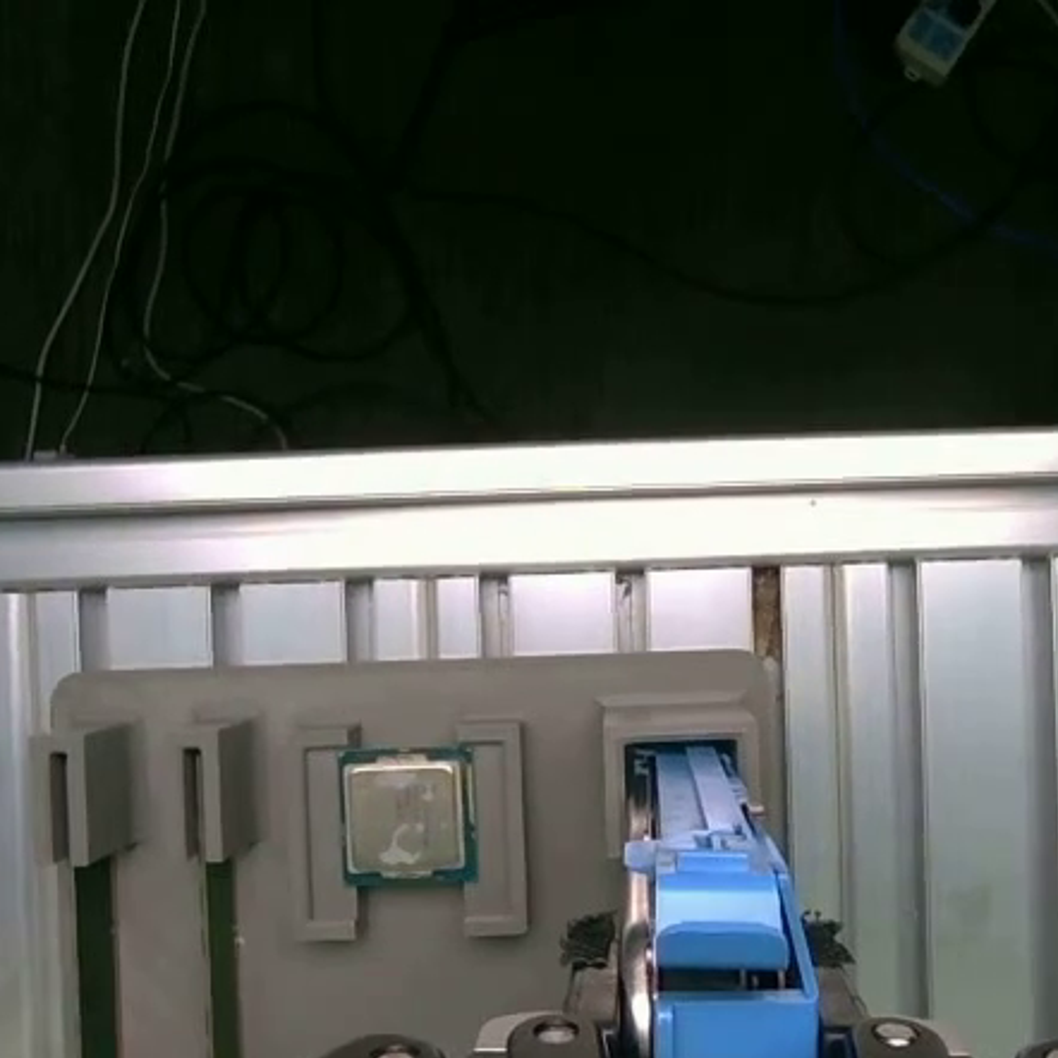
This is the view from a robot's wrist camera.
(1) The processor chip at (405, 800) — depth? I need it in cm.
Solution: 25.8 cm or so.
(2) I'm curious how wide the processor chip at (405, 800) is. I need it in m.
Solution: Roughly 0.035 m.
